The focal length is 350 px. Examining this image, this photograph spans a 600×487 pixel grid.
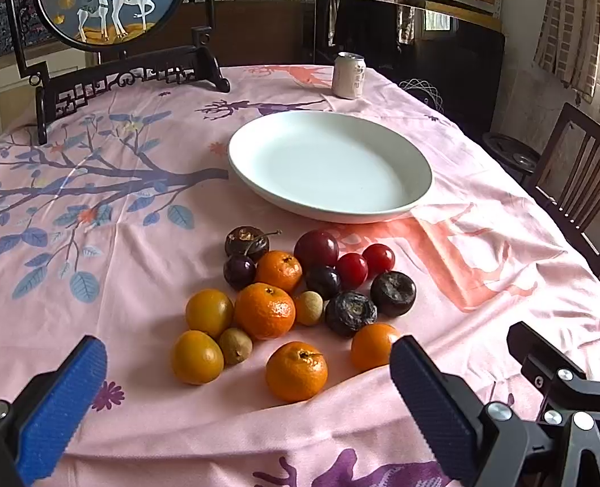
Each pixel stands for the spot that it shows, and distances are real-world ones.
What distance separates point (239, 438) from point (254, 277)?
13.9cm

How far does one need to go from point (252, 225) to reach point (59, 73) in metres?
1.28

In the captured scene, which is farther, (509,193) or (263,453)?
(509,193)

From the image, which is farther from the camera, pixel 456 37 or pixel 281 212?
pixel 456 37

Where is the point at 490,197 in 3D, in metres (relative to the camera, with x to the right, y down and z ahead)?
(0.273, -0.062, 0.438)

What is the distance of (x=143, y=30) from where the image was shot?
1.733ft

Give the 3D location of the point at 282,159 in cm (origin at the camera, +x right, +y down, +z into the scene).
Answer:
(-2.1, -10.9, 44.3)

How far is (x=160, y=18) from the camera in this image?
53.6cm

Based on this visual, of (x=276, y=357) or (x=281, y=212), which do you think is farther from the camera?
(x=281, y=212)

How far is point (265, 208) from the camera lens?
1.225 ft

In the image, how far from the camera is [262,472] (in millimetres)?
170

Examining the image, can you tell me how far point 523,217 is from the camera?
16.16 inches

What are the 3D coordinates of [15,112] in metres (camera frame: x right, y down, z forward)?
(-1.165, -0.556, 1.016)

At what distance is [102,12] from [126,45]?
0.281 feet

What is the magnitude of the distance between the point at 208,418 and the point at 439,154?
490 millimetres

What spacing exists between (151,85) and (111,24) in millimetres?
179

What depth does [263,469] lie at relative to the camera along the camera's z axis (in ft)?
0.56

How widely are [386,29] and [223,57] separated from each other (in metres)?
0.67

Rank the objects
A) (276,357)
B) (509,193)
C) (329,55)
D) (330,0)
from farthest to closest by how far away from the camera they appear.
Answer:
(329,55)
(330,0)
(509,193)
(276,357)

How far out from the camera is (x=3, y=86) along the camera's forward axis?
0.94 metres

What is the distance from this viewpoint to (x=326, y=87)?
27.87 inches

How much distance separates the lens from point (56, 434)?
0.206 ft

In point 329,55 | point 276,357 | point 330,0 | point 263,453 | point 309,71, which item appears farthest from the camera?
point 329,55
